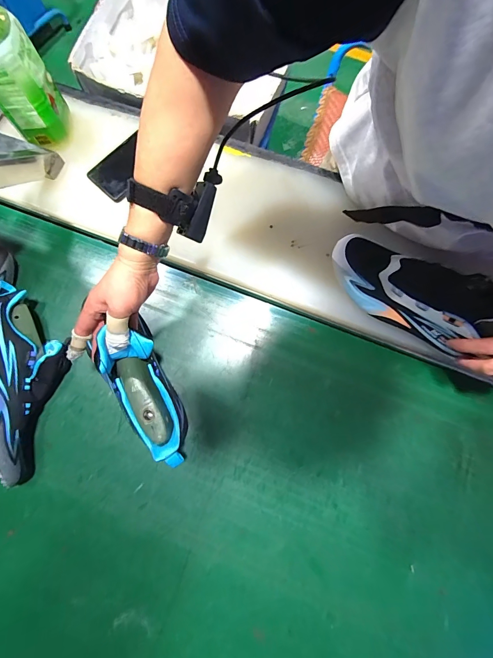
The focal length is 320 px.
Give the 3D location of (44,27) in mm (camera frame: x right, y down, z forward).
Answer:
(-1105, -1650, 1572)

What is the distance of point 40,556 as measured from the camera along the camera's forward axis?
0.46m

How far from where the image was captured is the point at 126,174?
0.51m

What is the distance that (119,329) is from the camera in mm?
371

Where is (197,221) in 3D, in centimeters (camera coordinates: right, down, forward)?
(-6.2, -13.4, 38.0)

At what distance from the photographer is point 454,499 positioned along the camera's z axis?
502mm

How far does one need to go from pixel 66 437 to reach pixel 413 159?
564 mm

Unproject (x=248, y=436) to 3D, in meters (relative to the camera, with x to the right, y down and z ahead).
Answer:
(0.000, 0.162, 0.503)

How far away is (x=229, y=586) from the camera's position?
18.50 inches

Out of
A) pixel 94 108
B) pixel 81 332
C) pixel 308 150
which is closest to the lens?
pixel 81 332

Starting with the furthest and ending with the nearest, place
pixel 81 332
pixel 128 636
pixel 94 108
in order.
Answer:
pixel 94 108
pixel 128 636
pixel 81 332

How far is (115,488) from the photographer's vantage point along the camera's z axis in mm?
481

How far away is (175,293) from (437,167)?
402 mm

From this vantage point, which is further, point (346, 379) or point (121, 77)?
point (121, 77)

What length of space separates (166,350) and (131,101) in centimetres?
46.0

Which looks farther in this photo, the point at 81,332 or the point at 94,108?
the point at 94,108

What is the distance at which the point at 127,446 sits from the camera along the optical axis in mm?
487

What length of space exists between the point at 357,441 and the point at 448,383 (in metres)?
0.18

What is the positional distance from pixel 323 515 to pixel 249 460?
131 mm

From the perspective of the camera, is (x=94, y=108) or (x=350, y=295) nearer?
(x=350, y=295)

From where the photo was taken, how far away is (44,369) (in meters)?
0.46

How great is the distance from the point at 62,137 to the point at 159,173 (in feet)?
1.24

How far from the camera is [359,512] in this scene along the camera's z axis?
1.624ft
